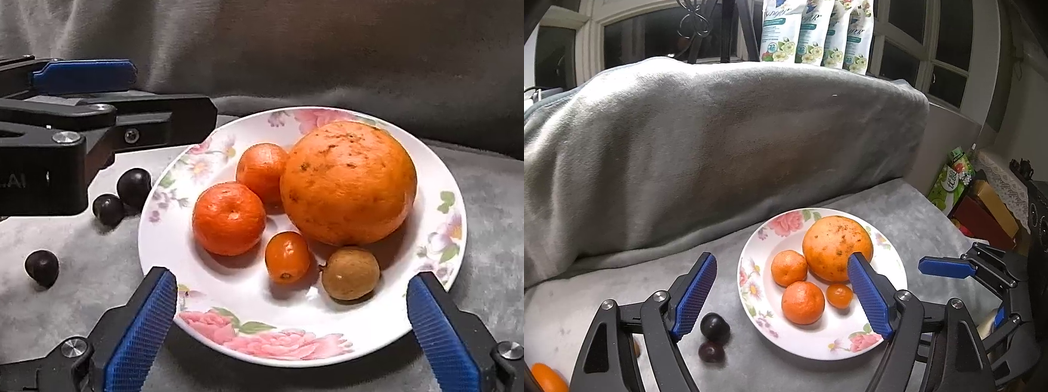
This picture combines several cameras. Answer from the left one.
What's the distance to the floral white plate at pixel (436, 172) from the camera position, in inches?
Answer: Somewhere near 8.1 in.
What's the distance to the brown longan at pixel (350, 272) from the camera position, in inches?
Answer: Somewhere near 6.5 in.
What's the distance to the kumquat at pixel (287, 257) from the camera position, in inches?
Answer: Somewhere near 7.1 in.
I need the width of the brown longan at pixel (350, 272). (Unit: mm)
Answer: About 29 mm, judging by the image.
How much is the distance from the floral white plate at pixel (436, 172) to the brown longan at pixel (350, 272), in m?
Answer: Around 0.085 m, point to point.
